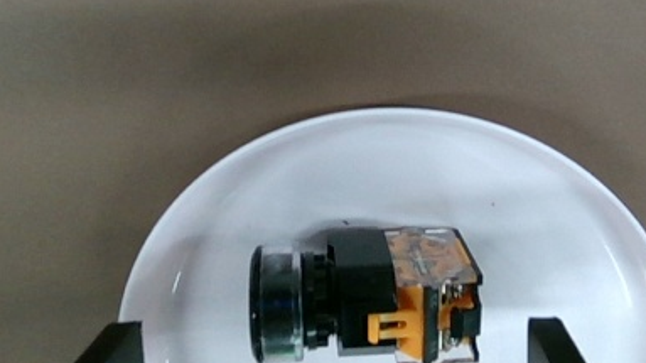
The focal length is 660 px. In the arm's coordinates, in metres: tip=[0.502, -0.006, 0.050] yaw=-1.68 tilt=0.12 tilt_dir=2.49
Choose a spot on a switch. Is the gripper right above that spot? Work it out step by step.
Switch: pixel (365, 297)
Where the gripper would land: (343, 287)
Gap right in the image ~ 0.005 m
Gap up in the image ~ -0.002 m
Image right, in the arm's axes = (cos(yaw), sin(yaw)) = (cos(-1.68), sin(-1.68)) = (-0.109, -0.994)
Image up, in the arm's axes = (-sin(yaw), cos(yaw)) = (0.994, -0.109)
Move = gap right * image right + gap up * image up = 0.005 * (-0.109, -0.994) + (-0.002) * (0.994, -0.109) = (-0.003, -0.005) m
New position = tip + move = (0.502, -0.006) + (-0.003, -0.005) = (0.499, -0.011) m
Distance to move = sqrt((-0.003)**2 + (-0.005)**2) = 0.006 m
Lined up (within 0.02 m)? 0.006 < 0.02, so yes
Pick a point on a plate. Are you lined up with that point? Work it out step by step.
Plate: pixel (576, 228)
Where the gripper would land: (343, 287)
Gap right in the image ~ 0.072 m
Gap up in the image ~ 0.004 m
Image right, in the arm's axes = (cos(yaw), sin(yaw)) = (cos(-1.68), sin(-1.68)) = (-0.109, -0.994)
Image up, in the arm's axes = (-sin(yaw), cos(yaw)) = (0.994, -0.109)
Move = gap right * image right + gap up * image up = 0.072 * (-0.109, -0.994) + 0.004 * (0.994, -0.109) = (-0.004, -0.072) m
New position = tip + move = (0.502, -0.006) + (-0.004, -0.072) = (0.498, -0.078) m
Distance to move = sqrt((-0.004)**2 + (-0.072)**2) = 0.072 m
Lined up (within 0.02 m)? 0.072 >= 0.02, so no
